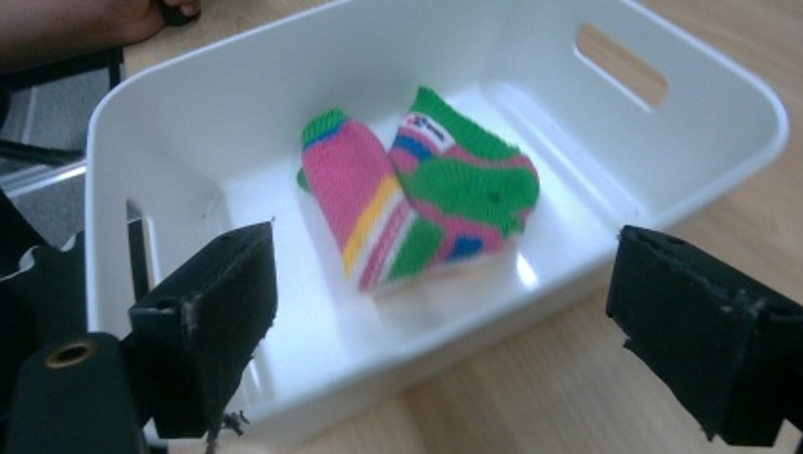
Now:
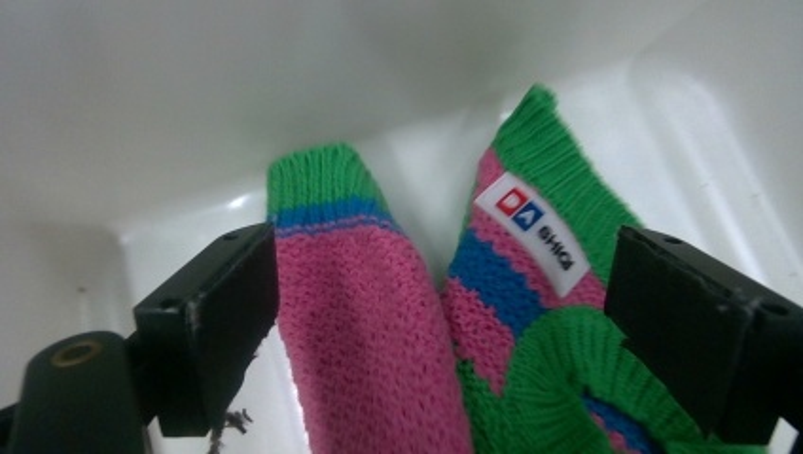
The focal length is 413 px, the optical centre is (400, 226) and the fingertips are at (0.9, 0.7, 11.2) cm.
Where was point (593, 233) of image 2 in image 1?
[455, 128]
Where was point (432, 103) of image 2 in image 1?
[380, 97]
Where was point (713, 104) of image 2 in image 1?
[522, 93]
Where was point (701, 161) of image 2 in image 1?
[523, 116]
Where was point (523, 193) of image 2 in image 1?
[420, 114]
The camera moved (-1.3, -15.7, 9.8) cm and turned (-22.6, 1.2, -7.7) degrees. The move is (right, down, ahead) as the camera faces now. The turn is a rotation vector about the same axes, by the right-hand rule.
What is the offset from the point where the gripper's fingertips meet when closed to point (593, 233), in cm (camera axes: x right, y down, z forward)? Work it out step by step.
Same point in image 1: (455, 128)
Lens distortion: small
Without the rotation = (455, 128) rotated by (22.6, -1.2, 7.7) degrees = (484, -62)
Shift in y = -62 - 233 = -295 px
Pixels from centre = -62 - 226 = -288 px
Depth = (focal length · move down - pixels from centre · move ahead) / shift = (413 · (-15.7) - (-288) · 9.8) / (-295) = (-6484.1 - (-2822.4)) / (-295) = -3661.7 / (-295) = 12.4 cm
Right of the camera = (x - centre x) · depth / focal length = (593 - 400) · 12.4 / 413 = 5.8 cm
Down from the camera = (y - centre y) · depth / focal length = (233 - 226) · 12.4 / 413 = 0.2 cm
From the fingertips = (right, down, depth) - fingertips = (5.8, 0.2, 12.4) - (0.9, 0.7, 11.2) = (4.9, -0.5, 1.2) cm
Between the fingers? maybe
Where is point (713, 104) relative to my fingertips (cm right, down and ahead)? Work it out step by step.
Same point in image 1: (522, 93)
Lens distortion: small
Without the rotation = (522, 93) rotated by (22.6, -1.2, 7.7) degrees = (573, -100)
Shift in y = -100 - 104 = -204 px
Pixels from centre = -100 - 226 = -326 px
Depth = (focal length · move down - pixels from centre · move ahead) / shift = (413 · (-15.7) - (-326) · 9.8) / (-204) = (-6484.1 - (-3194.8)) / (-204) = -3289.3 / (-204) = 16.1 cm
Right of the camera = (x - centre x) · depth / focal length = (713 - 400) · 16.1 / 413 = 12.2 cm
Down from the camera = (y - centre y) · depth / focal length = (104 - 226) · 16.1 / 413 = -4.8 cm
From the fingertips = (right, down, depth) - fingertips = (12.2, -4.8, 16.1) - (0.9, 0.7, 11.2) = (11.3, -5.5, 4.9) cm
Between the fingers? no
